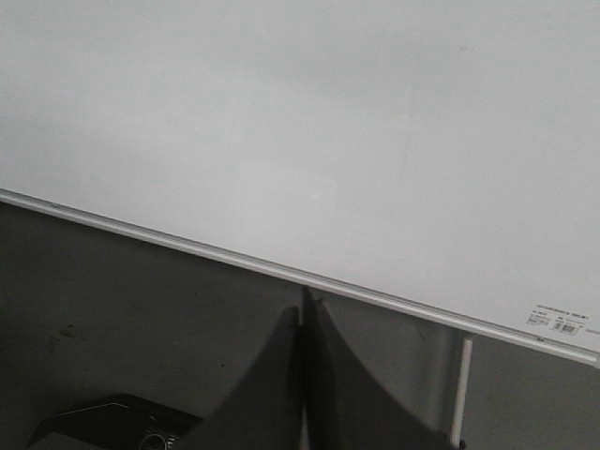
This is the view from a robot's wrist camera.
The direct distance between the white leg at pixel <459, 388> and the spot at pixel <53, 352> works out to 944 millimetres.
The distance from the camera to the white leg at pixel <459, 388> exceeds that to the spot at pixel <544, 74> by 652 millimetres.
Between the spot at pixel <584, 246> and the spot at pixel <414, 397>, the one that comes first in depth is the spot at pixel <584, 246>.
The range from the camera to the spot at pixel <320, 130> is 392 millimetres.
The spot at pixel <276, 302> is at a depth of 1166 millimetres.
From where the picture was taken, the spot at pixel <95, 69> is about 412 millimetres away.
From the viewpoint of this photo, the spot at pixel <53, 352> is 1129 millimetres away.
